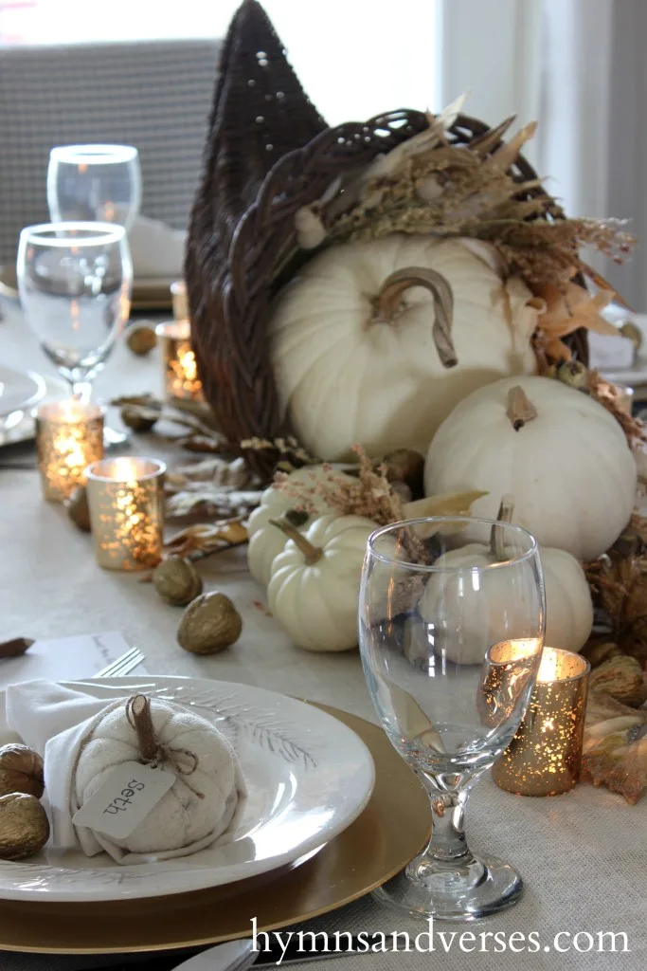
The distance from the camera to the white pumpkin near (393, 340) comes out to 1175 millimetres.
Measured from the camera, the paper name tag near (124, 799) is 753 millimetres away.
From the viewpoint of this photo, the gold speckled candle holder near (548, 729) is 859 millimetres away.
